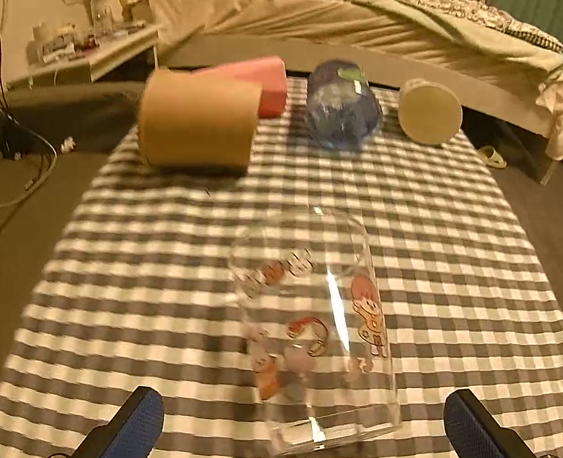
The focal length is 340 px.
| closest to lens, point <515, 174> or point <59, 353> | point <59, 353> |
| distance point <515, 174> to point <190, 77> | 1.640m |
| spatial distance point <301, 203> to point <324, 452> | 0.178m |
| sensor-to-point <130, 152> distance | 0.306m |
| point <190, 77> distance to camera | 0.248m |
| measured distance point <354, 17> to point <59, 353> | 1.348m |
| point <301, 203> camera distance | 0.263m |
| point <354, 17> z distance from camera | 1.108m |
